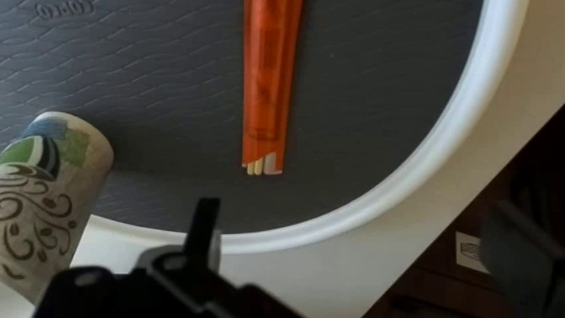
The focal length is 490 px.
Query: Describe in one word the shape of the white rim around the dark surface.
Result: Curved
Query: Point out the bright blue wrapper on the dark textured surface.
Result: The wrapper on the dark textured surface is orange, not bright blue.
Query: Estimate how far from the lens the packet located at x=271, y=52 is. (Unit: centimeters) Round it. Digits only.
Result: 25
Query: What's the range from the camera to the patterned paper cup located at x=10, y=209 in centimeters? Round it. Digits only.
Result: 26
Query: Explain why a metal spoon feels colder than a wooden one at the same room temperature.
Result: Metal conducts heat away from your hand faster than wood does, so it feels colder.
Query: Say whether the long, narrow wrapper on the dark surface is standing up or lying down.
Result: lying down
